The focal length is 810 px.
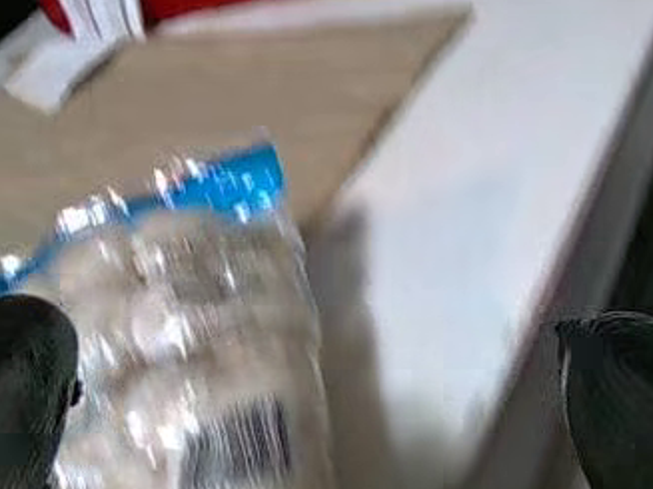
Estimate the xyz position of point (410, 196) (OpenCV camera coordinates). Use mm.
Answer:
(25, -14, 246)

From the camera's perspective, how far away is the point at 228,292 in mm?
182

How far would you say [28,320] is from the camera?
8.5cm

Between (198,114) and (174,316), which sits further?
(198,114)

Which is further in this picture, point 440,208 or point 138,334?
point 440,208

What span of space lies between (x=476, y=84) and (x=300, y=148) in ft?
0.21

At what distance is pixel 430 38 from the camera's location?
32.5cm

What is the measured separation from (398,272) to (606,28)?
0.411 feet

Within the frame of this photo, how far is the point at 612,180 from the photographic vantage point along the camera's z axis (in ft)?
0.70

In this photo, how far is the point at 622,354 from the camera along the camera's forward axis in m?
0.09

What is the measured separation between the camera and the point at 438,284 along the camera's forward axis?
0.21 meters

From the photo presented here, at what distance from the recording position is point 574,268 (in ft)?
0.64

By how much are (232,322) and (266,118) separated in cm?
16.4

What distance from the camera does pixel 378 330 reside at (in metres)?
0.20

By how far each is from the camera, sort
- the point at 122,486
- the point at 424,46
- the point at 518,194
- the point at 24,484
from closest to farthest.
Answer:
the point at 24,484
the point at 122,486
the point at 518,194
the point at 424,46

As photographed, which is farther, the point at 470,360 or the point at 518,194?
the point at 518,194

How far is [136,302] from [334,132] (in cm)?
13.3

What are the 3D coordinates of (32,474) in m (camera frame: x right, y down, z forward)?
(-0.031, 0.024, 0.082)

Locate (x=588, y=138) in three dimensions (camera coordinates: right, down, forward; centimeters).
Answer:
(7.3, -3.0, 23.6)

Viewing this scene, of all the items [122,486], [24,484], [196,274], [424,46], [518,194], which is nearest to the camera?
[24,484]

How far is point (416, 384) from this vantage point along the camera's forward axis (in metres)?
0.18

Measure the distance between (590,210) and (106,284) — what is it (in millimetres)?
121

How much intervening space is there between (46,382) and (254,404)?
0.08 meters
